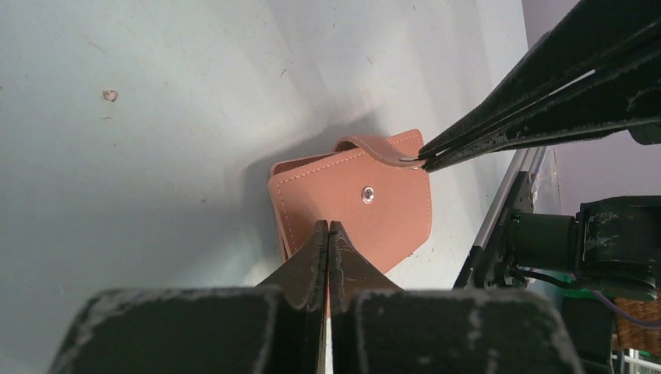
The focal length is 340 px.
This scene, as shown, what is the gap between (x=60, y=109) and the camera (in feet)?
0.315

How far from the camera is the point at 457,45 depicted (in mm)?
298

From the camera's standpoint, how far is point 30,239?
0.092m

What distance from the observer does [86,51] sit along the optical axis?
0.330 feet

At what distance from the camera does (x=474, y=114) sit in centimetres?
12.3

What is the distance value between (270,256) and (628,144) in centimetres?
65.9

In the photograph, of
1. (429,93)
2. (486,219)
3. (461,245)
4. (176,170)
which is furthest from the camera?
(486,219)

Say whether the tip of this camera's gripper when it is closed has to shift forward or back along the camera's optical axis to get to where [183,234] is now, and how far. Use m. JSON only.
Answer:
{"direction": "back", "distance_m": 0.026}

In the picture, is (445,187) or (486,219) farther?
(486,219)

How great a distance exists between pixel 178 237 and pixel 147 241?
0.035 ft

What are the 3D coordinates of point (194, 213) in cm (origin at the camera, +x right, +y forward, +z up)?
(-5.2, 12.6, -1.0)

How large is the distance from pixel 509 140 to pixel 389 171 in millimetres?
70

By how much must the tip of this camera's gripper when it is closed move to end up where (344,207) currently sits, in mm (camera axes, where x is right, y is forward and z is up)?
(7, 11, 8)

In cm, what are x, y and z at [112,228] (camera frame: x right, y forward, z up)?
(-7.0, 10.6, -1.3)

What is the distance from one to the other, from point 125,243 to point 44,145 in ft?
0.119

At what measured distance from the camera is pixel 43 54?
0.306 feet

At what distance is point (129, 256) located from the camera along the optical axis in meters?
0.110

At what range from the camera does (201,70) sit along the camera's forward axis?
127 millimetres

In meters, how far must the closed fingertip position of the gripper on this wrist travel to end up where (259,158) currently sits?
0.043

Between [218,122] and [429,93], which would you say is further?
[429,93]

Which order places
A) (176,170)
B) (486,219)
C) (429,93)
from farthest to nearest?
(486,219)
(429,93)
(176,170)

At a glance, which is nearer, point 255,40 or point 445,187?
point 255,40

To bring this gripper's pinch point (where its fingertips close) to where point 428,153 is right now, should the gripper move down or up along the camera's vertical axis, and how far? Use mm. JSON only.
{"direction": "up", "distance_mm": 32}

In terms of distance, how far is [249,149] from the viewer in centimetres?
14.3

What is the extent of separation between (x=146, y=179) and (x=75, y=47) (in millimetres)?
44

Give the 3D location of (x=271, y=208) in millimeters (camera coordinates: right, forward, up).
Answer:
(-27, 152, -9)

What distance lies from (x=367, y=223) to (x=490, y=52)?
0.295 m
